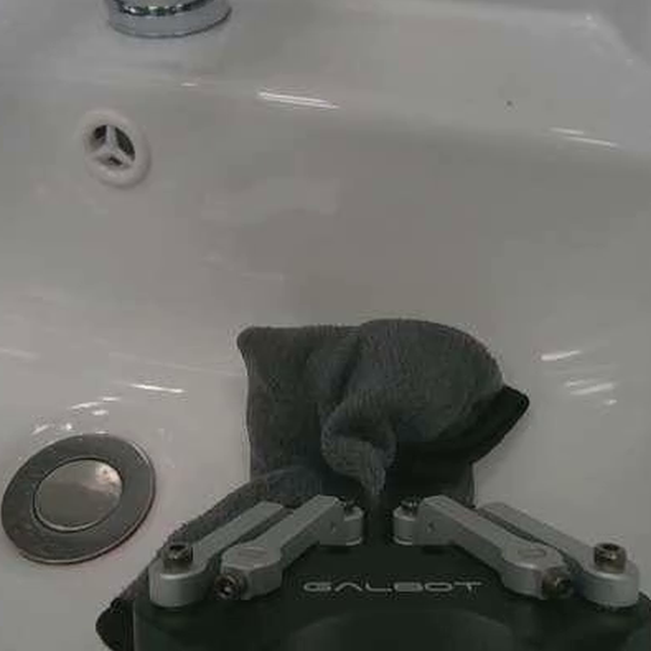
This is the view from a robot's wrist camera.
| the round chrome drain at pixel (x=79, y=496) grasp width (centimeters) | 5.8 |
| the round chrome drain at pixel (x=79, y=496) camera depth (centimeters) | 25.2 |
